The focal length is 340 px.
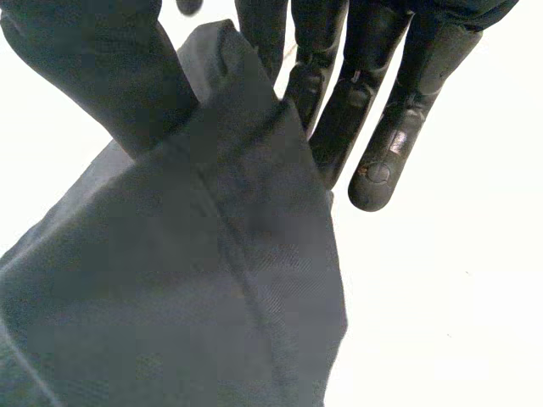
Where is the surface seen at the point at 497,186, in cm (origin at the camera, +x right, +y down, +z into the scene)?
(40.0, -2.6, 57.8)

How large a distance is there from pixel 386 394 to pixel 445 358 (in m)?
0.166

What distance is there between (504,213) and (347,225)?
0.986ft

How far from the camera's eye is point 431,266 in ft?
2.092

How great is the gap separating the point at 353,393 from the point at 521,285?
329 millimetres

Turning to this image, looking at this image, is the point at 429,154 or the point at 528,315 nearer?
the point at 528,315

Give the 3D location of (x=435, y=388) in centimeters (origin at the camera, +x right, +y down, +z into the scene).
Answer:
(30.8, 34.7, 61.1)

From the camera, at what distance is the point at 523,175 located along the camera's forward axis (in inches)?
21.85

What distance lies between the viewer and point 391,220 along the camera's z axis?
698 millimetres

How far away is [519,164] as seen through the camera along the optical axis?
1.837ft

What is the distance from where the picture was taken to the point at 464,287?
59.7 cm

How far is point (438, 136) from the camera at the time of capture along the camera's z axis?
0.652m

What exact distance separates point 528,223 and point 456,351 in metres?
0.255

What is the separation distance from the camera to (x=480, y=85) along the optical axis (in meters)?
0.610

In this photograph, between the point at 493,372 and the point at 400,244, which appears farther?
the point at 400,244

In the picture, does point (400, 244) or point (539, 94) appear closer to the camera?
point (539, 94)

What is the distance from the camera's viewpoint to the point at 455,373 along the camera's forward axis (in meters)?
0.594
